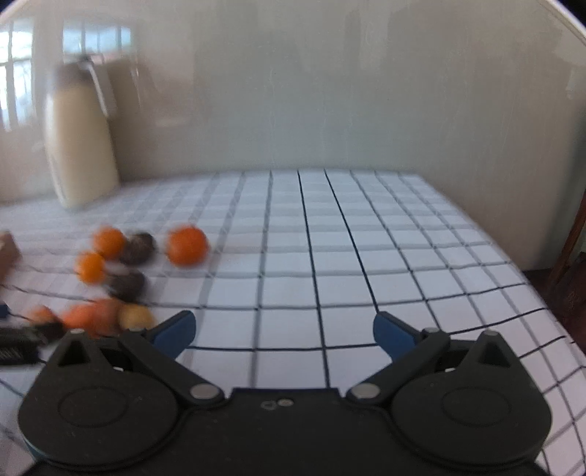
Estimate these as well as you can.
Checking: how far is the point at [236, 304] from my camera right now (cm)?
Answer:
21.6 centimetres
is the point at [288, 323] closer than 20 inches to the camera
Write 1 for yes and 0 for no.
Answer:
1
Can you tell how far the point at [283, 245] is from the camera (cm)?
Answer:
28.5 centimetres
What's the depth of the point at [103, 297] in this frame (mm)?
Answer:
216 millimetres
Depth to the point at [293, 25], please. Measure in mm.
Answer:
337 millimetres
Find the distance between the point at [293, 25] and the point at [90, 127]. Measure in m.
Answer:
0.378 metres
